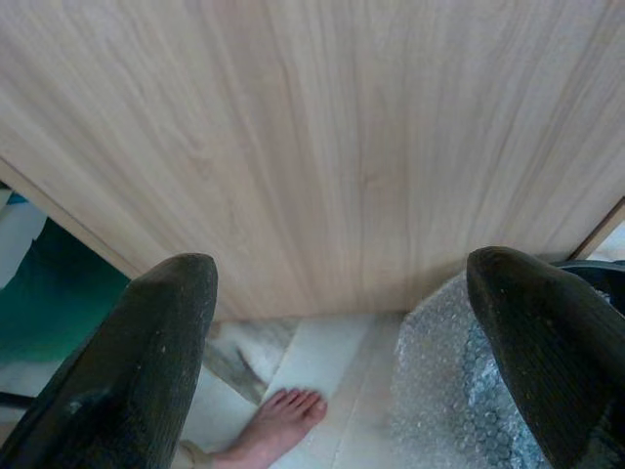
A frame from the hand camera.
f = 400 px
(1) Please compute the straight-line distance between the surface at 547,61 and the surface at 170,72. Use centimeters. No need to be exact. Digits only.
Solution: 24
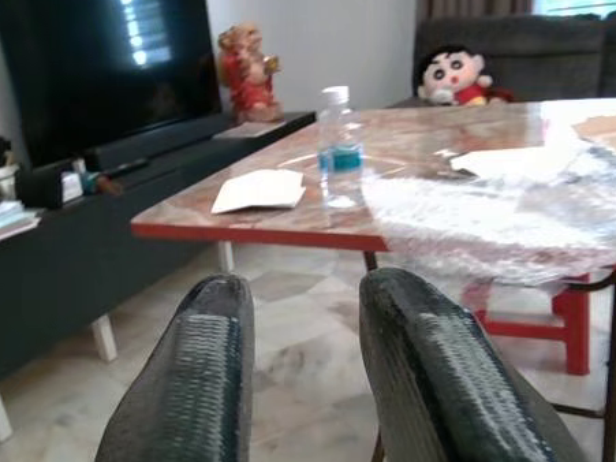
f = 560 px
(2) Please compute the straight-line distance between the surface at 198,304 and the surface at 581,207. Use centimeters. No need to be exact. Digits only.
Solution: 56
